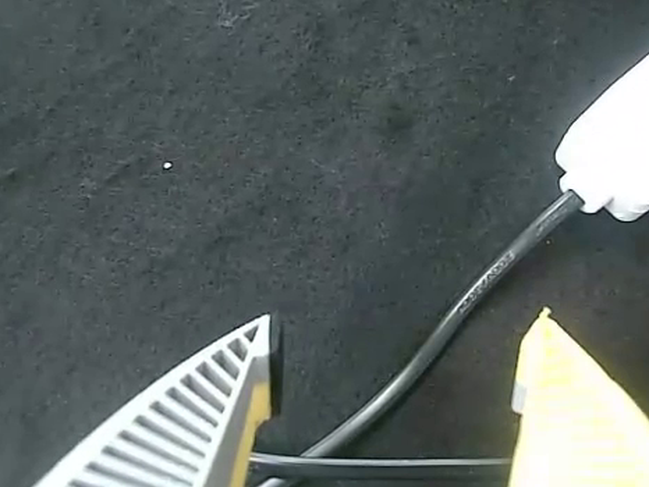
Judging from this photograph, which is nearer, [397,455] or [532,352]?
[532,352]

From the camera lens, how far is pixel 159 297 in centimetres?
17.4

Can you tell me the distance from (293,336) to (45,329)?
69 mm

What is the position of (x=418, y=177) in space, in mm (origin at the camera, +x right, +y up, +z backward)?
(26, 18, -177)

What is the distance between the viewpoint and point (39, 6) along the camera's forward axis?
20.1 cm

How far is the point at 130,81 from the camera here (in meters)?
0.19

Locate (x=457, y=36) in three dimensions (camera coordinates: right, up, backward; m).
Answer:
(0.039, 0.061, -0.187)

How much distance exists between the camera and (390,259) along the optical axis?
0.564ft

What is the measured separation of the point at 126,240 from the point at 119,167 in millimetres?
22

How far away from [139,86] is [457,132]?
3.78 inches

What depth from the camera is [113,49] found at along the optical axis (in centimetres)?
19.5

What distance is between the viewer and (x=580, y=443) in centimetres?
9.3

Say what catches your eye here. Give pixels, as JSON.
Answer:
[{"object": "black cord", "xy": [425, 354]}]

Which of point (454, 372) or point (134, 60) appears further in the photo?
point (134, 60)

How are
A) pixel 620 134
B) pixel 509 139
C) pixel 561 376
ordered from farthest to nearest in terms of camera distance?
1. pixel 509 139
2. pixel 620 134
3. pixel 561 376

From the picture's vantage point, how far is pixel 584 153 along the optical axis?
0.16 meters

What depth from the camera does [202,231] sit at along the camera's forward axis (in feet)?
0.58

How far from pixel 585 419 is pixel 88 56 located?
171mm
